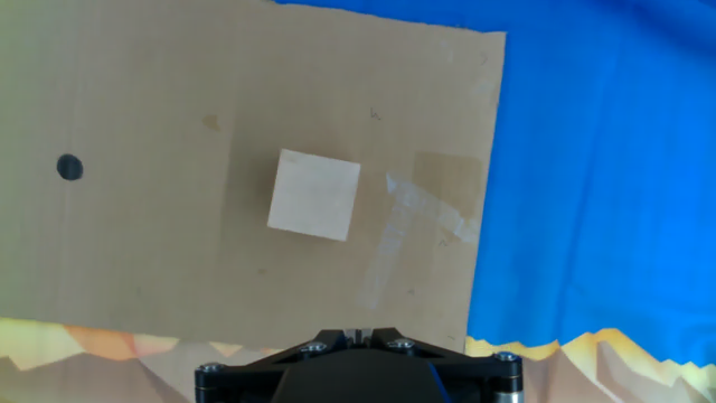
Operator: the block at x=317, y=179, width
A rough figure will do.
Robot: 2in
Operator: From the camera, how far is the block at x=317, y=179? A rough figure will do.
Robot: 14in
